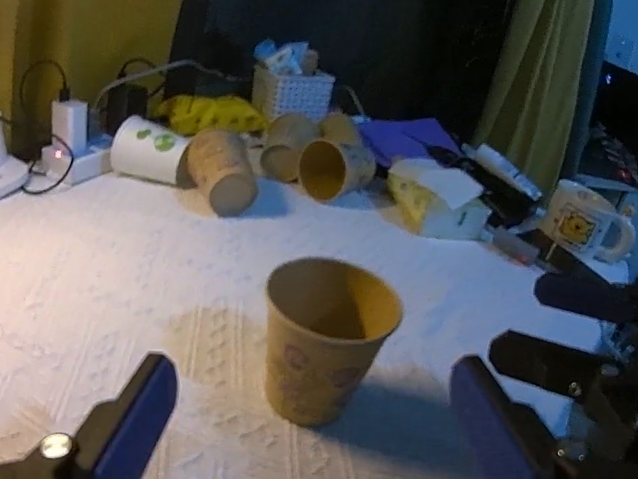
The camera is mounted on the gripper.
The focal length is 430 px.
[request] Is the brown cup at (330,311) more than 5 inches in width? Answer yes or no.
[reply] No.
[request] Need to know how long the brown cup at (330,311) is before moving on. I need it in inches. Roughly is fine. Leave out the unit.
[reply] 4
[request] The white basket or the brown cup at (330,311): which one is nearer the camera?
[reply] brown cup
